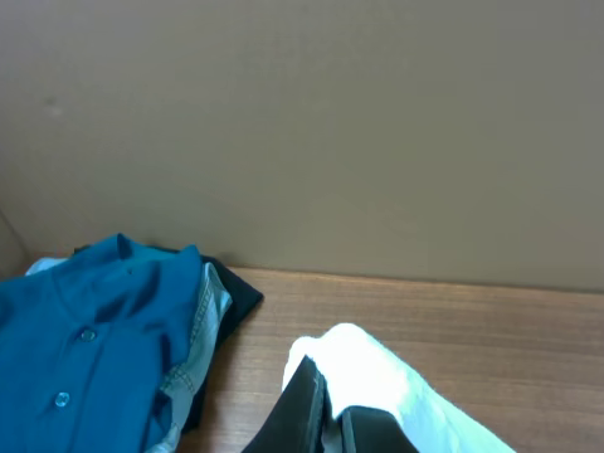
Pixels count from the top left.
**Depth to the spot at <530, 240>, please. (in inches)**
18.5in

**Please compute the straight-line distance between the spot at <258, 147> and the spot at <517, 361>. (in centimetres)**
38.0cm

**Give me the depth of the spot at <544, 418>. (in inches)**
15.4in

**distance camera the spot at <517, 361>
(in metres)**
0.443m

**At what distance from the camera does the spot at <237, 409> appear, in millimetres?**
442mm

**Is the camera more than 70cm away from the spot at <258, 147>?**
No

